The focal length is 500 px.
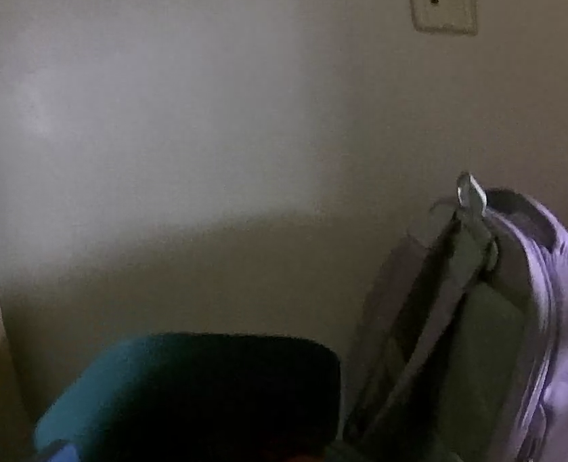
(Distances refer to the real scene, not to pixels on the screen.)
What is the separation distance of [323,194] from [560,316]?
1.228ft

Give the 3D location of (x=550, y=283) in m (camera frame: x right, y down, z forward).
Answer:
(0.197, 0.029, 0.332)

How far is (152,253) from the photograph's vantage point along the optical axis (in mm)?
704

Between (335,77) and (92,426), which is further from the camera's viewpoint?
(335,77)

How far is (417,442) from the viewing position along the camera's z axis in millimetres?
428

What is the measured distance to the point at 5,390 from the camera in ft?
2.289

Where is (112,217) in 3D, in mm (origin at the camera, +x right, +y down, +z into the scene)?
(-246, -25, 700)

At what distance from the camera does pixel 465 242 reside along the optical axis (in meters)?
0.417

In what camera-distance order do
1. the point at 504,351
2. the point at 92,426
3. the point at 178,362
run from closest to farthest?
the point at 504,351
the point at 92,426
the point at 178,362

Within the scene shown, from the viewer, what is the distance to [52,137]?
26.93 inches

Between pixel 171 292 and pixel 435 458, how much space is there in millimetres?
455

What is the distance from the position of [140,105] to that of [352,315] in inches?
16.03

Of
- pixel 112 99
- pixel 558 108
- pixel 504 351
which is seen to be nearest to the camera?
pixel 504 351

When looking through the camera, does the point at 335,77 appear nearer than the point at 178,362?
No

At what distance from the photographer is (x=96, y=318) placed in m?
0.745

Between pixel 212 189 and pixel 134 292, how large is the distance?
20.3 centimetres

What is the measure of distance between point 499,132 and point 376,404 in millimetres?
366

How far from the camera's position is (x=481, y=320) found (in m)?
0.372

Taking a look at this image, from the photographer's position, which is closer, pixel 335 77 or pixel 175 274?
pixel 335 77

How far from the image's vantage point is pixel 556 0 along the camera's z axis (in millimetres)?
532

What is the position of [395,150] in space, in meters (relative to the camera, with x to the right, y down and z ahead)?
(0.140, -0.105, 0.620)

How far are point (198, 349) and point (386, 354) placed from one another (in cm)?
19.9

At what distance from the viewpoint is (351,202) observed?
2.116 feet
